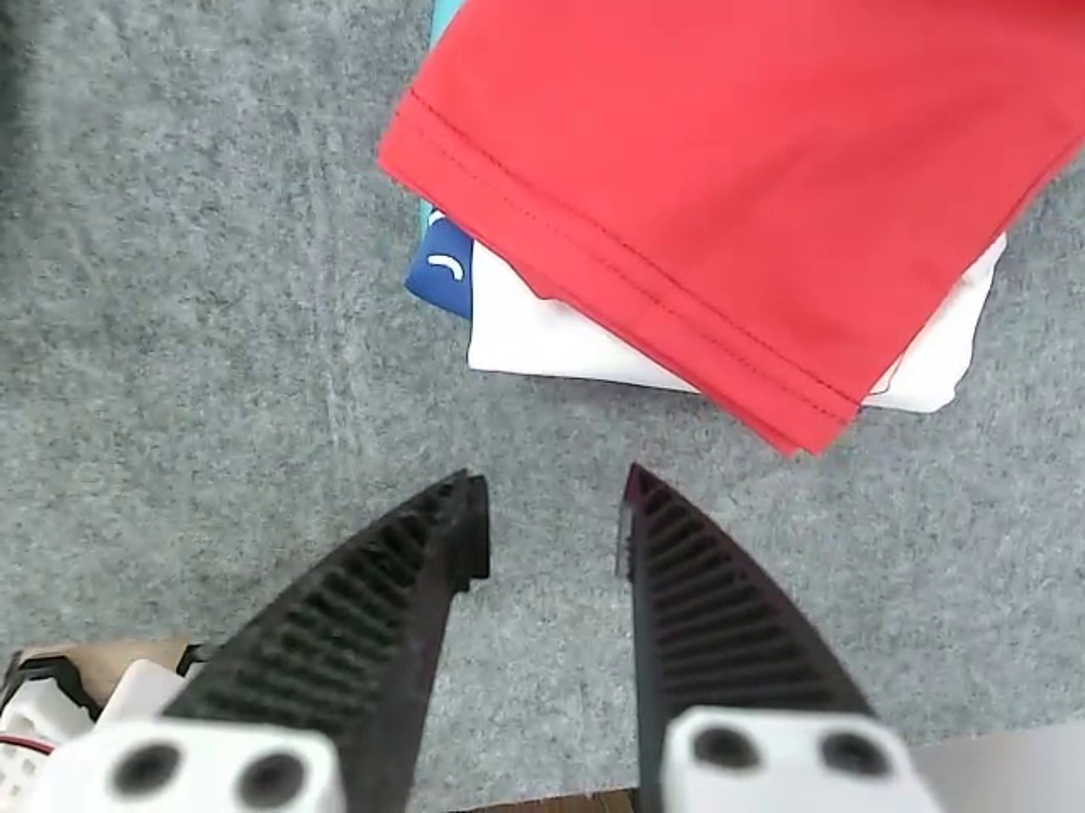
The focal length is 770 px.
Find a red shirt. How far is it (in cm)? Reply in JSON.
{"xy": [748, 188], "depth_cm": 19.9}
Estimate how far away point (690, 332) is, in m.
0.20
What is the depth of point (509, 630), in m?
0.29
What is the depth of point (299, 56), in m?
0.23
